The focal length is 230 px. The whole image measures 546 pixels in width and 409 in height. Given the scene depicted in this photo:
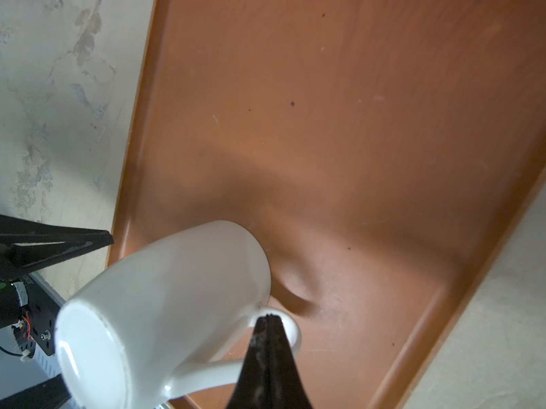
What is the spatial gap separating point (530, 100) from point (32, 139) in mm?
491

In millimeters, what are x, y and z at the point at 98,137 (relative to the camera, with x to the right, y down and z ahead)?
(-192, -69, 247)

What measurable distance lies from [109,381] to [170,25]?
0.231 metres

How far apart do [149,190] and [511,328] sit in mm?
272

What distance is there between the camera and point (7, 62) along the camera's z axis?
1.023ft

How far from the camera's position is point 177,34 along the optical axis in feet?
0.615

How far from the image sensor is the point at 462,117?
0.398ft

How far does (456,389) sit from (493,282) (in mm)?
64

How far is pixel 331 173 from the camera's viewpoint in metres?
0.150

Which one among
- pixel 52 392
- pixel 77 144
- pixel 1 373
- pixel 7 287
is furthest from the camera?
pixel 1 373

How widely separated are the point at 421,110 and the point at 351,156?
0.042 meters

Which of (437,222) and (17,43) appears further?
(17,43)

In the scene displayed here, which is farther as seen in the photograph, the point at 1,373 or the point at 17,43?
the point at 1,373

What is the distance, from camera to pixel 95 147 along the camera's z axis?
251 millimetres

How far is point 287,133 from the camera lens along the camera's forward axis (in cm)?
15.9

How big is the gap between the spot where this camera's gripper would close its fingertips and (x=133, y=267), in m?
0.069

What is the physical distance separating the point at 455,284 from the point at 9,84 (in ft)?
1.795

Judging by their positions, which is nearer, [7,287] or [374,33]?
[374,33]

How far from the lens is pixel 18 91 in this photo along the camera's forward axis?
1.004 feet

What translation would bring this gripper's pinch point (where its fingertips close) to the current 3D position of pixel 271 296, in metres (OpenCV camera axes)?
(0.001, 0.016, 0.081)

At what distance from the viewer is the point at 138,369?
0.089 metres

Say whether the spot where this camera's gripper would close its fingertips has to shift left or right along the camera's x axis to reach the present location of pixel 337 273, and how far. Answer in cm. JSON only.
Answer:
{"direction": "right", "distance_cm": 4.6}

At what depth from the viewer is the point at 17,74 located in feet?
0.997

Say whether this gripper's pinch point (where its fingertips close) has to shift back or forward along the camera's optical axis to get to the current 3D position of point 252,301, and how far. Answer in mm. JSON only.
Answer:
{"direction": "forward", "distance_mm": 47}

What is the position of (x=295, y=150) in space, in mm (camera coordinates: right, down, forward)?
(15, -34, 158)

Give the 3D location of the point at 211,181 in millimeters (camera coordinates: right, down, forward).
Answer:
(-51, -18, 188)

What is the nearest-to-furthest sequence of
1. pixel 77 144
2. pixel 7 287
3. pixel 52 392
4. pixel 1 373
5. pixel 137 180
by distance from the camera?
pixel 52 392
pixel 137 180
pixel 77 144
pixel 7 287
pixel 1 373
